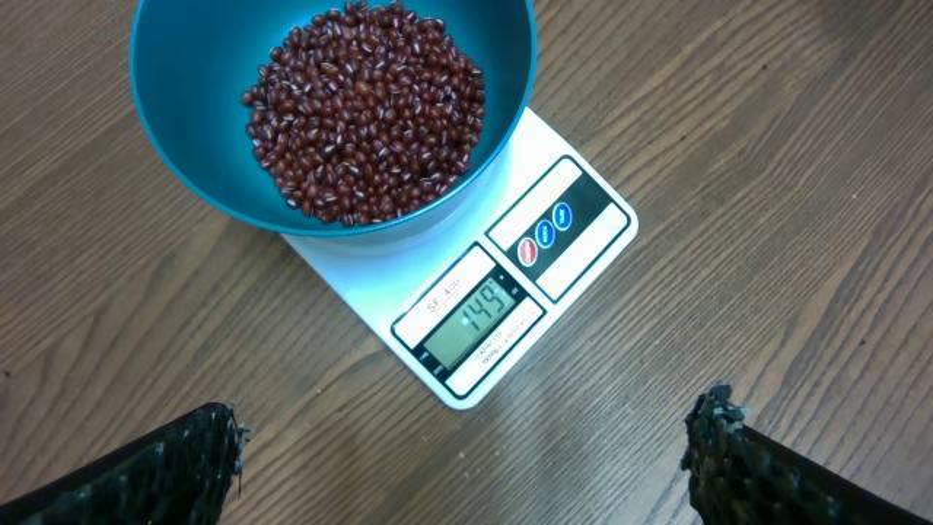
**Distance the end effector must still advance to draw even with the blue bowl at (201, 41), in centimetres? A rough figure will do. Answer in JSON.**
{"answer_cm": 18}

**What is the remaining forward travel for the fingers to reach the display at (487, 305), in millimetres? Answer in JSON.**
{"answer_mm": 152}

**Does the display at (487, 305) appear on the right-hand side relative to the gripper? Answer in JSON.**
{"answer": true}

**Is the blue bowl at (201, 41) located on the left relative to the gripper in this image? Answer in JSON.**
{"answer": true}

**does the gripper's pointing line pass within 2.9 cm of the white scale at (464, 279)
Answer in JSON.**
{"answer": false}

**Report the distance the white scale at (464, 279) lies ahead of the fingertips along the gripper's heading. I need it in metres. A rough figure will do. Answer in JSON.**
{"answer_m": 0.16}

